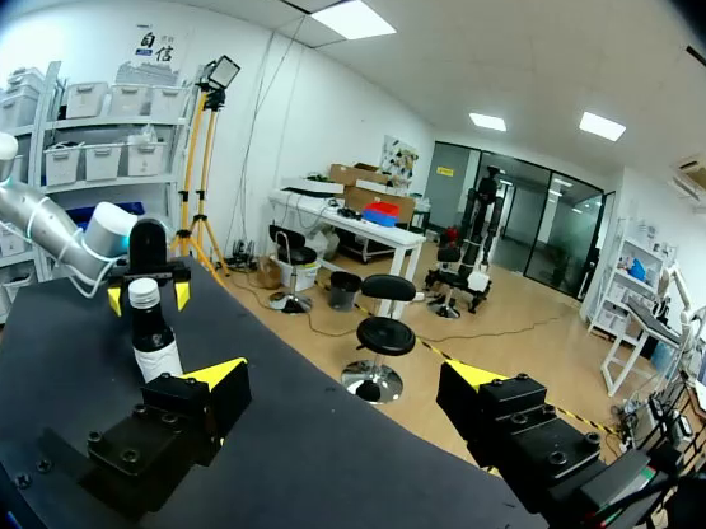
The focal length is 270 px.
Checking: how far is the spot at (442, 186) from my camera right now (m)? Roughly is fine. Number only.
4.9

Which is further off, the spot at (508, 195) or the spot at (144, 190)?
spot at (508, 195)

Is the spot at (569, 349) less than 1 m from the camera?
no

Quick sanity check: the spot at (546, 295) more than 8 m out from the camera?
no

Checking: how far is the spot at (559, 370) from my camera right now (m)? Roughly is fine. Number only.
1.7

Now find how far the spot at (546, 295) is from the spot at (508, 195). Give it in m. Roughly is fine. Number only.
1.9

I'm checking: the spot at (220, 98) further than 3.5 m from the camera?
no

